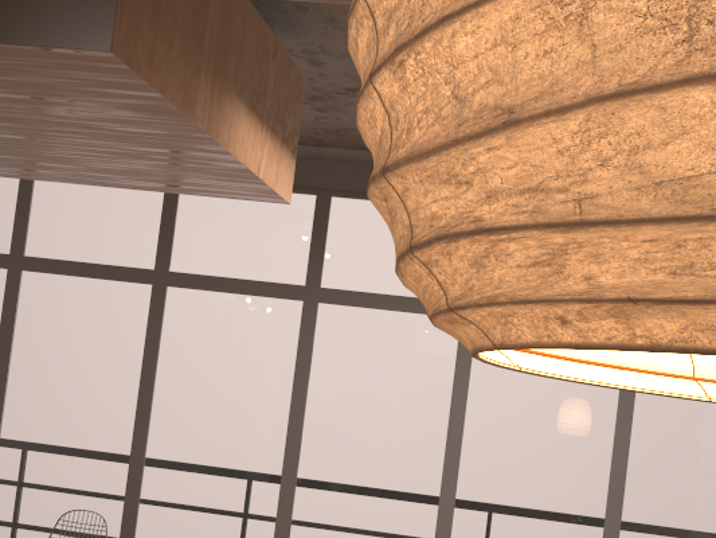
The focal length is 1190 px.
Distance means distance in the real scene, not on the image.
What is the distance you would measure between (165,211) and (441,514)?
2663 mm

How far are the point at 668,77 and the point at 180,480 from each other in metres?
7.59

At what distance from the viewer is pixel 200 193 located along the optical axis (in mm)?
5370

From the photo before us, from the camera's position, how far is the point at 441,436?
7.36m

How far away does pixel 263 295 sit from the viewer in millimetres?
7673

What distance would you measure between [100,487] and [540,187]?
25.4ft

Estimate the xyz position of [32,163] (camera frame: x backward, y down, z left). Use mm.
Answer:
(-5159, -447, 1393)

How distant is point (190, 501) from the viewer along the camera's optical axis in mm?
7575

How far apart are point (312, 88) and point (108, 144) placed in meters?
2.01

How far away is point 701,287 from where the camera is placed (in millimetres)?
253

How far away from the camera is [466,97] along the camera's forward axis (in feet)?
0.96

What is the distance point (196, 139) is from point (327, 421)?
3.56 meters

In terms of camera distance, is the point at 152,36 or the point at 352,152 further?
the point at 352,152

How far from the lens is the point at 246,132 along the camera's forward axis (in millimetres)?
4599

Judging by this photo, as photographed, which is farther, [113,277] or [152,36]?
[113,277]

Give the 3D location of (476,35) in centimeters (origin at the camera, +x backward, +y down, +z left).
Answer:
(-29, -5, -3)

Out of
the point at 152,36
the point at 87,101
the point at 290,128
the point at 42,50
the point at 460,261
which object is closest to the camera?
the point at 460,261

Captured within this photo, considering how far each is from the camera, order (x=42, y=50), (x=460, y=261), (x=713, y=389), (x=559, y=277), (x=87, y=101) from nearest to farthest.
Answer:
(x=559, y=277)
(x=460, y=261)
(x=713, y=389)
(x=42, y=50)
(x=87, y=101)

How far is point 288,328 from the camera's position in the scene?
7.62 metres

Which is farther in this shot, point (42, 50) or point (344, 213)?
point (344, 213)

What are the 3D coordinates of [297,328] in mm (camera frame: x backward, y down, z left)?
(-7613, 386, 388)

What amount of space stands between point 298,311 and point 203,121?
3.62 m

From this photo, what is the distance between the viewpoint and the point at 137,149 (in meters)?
4.57
